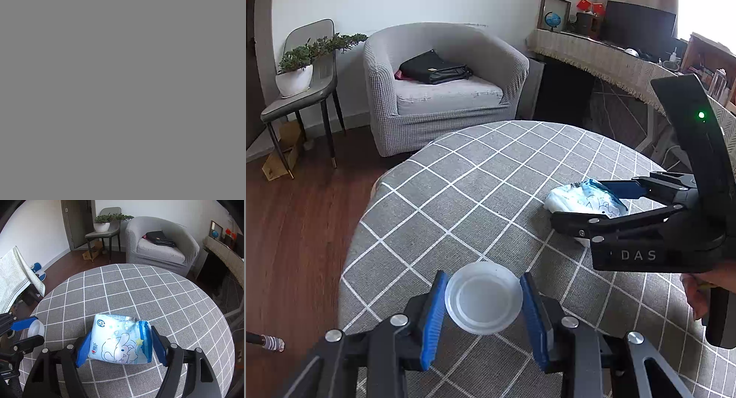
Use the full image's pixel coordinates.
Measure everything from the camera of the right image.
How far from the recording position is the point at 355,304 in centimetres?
11.6

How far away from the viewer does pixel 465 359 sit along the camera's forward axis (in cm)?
10.5

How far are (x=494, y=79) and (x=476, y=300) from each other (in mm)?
1103

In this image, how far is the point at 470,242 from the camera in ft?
0.541

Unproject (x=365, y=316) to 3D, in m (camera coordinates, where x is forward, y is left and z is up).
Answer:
(0.112, 0.078, -0.071)

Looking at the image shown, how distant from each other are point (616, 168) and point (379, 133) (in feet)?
2.854

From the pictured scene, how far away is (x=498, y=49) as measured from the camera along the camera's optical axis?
36.74 inches

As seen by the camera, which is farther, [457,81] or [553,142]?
[457,81]

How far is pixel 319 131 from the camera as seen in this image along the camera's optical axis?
1.199 metres

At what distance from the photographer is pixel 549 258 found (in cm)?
16.4

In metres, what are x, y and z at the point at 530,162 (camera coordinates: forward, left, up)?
(0.254, -0.044, 0.042)

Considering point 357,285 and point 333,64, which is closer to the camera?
point 357,285

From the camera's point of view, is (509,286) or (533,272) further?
(533,272)

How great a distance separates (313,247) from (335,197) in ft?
0.873

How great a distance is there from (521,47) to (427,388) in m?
1.757

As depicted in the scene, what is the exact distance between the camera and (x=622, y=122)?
128.8 centimetres

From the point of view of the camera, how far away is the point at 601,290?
147 mm

